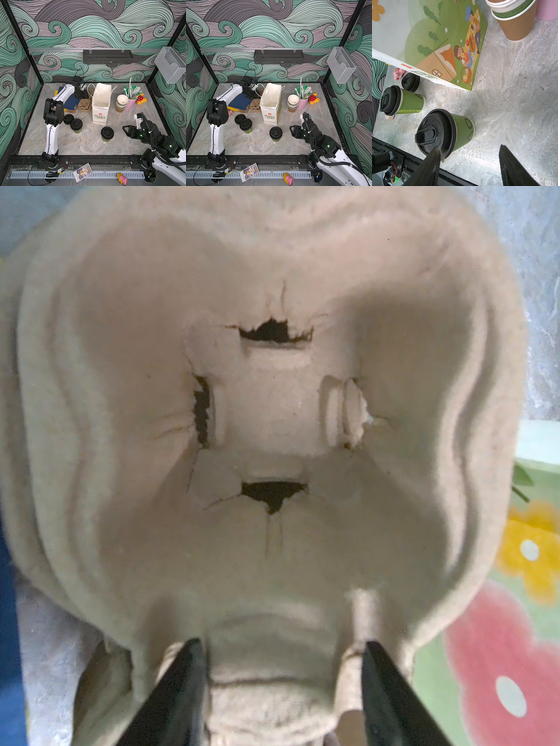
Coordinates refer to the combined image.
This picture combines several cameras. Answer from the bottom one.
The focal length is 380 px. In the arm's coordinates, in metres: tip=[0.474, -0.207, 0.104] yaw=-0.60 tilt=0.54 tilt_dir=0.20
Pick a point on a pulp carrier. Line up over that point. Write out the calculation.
Pulp carrier: at (264, 267)
Going straight down, the gripper lands at: (280, 661)
Error right in the picture: about -0.005 m
Error up in the picture: about 0.086 m
Picture right, in the arm's axes = (cos(yaw), sin(yaw)) = (cos(-0.60), sin(-0.60)) = (0.825, -0.565)
Picture up, in the arm's axes = (-sin(yaw), cos(yaw)) = (0.565, 0.825)
Move = error right * picture right + error up * picture up = -0.005 * (0.825, -0.565) + 0.086 * (0.565, 0.825) = (0.044, 0.074) m
Target = tip + move = (0.474, -0.207) + (0.044, 0.074) = (0.518, -0.133) m
Length of the move = sqrt(0.044^2 + 0.074^2) = 0.086 m
Lined up already (within 0.02 m)? 0.086 >= 0.02, so no
